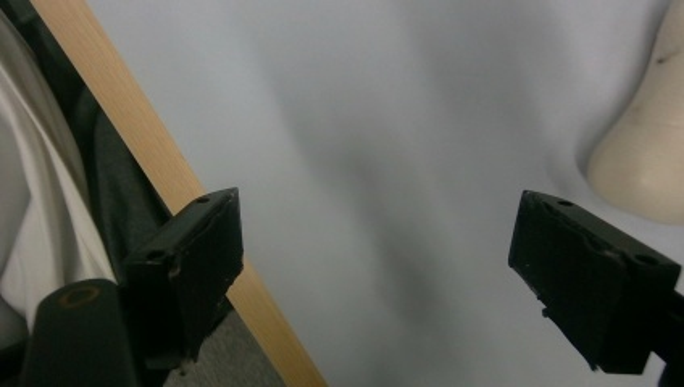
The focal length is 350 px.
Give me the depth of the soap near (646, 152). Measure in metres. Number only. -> 0.135
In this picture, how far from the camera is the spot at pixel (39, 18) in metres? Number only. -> 0.193
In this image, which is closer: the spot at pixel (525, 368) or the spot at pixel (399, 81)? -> spot at pixel (399, 81)
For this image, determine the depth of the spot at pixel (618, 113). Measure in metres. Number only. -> 0.156
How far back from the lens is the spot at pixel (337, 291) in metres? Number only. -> 0.180
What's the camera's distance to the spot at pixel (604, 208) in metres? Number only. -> 0.165
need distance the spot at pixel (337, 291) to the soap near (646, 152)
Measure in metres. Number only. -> 0.144
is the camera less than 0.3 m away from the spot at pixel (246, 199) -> yes
